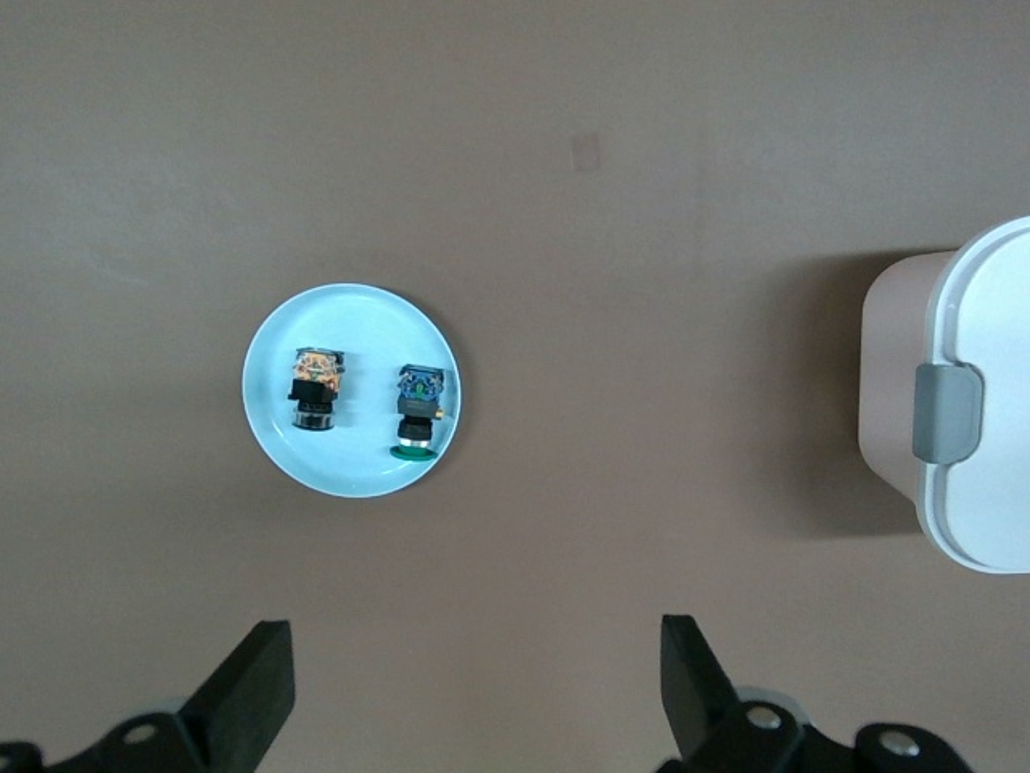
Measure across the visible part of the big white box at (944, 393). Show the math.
Physical span ≈ 19.9 cm
Opposite edges: (944, 253), (944, 551)
Span in the image = 551 - 253 = 298 px
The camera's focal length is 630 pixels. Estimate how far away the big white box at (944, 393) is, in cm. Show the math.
Depth = focal length × physical span / span in the image = 630 × 19.9 / 298 = 42.1 cm
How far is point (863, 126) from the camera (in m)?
0.499
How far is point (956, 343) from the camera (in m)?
0.385
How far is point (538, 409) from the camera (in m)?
0.545
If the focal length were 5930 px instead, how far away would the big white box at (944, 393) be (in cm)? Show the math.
Depth = focal length × physical span / span in the image = 5930 × 19.9 / 298 = 396.0 cm
